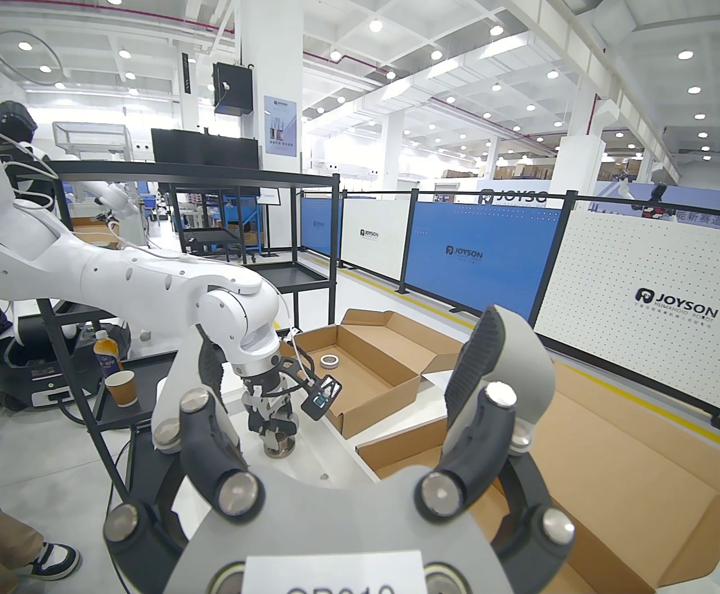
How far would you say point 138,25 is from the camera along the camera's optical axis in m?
2.74

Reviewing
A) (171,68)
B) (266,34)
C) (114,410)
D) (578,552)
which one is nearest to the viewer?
(578,552)

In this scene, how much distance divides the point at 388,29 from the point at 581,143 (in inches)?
105.14

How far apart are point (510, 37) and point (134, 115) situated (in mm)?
5879

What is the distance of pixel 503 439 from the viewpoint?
66 millimetres

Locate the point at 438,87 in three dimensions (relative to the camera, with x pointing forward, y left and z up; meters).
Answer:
(4.085, -1.346, 3.163)

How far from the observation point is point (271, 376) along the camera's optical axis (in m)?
0.41

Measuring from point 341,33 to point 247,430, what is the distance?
454.3 cm

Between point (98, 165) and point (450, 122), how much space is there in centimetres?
636.8

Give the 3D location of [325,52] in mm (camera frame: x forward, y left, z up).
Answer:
(3758, 387, 3443)

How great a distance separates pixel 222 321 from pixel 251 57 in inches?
78.15

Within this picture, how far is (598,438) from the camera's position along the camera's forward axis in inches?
14.69

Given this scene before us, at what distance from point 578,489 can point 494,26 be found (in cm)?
435.6

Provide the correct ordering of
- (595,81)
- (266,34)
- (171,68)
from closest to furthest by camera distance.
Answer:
(266,34) → (595,81) → (171,68)

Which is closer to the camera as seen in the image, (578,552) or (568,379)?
(578,552)

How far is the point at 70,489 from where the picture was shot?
1.04m

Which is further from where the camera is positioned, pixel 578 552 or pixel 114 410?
pixel 114 410

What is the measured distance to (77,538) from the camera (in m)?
0.89

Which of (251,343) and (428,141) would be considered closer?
(251,343)

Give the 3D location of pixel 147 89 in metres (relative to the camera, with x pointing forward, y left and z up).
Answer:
(4.403, 3.561, 3.480)

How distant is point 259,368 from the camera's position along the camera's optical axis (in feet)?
1.31

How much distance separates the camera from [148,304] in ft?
1.13

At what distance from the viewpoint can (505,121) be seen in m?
5.36
